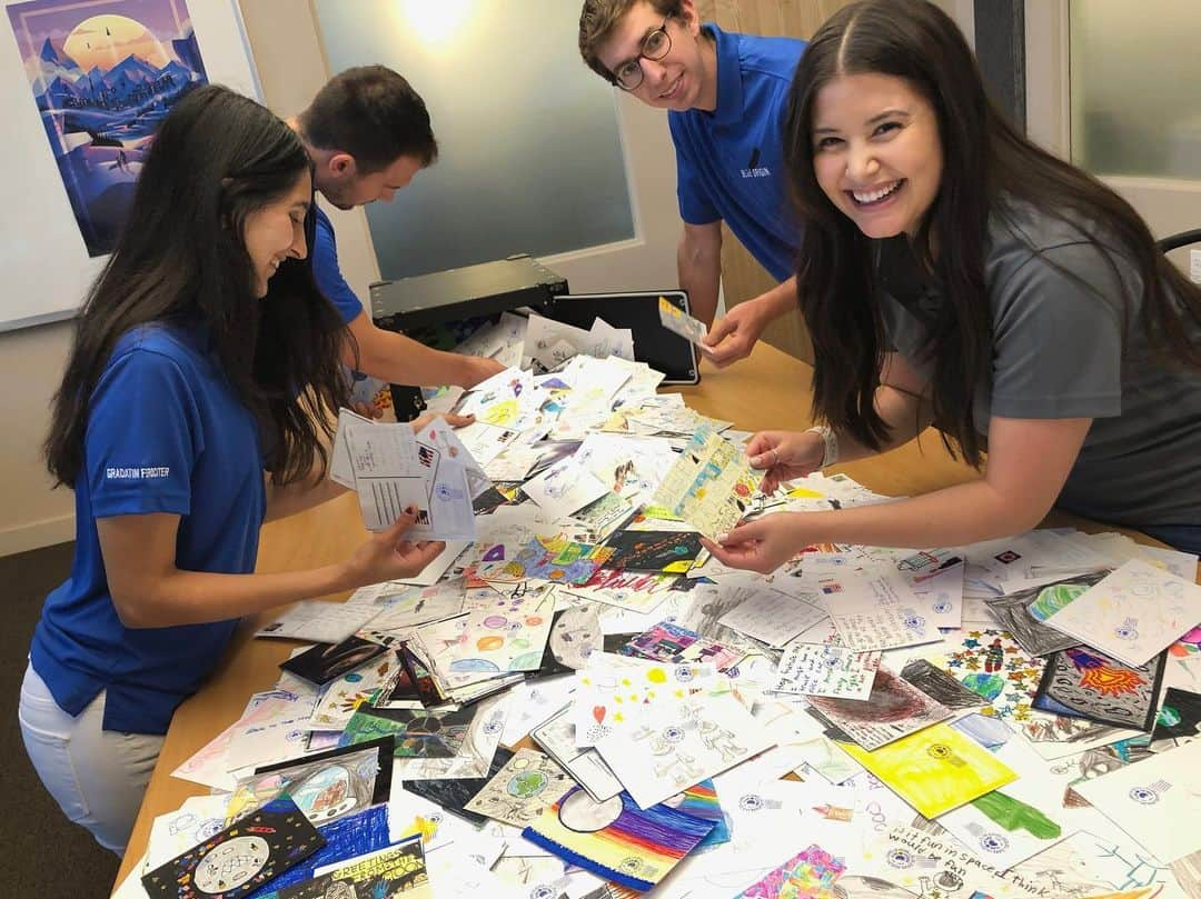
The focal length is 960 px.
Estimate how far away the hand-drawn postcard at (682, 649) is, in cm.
122.3
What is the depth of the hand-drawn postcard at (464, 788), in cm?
105.3
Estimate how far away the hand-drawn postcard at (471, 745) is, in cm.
110.4
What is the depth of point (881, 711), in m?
1.052
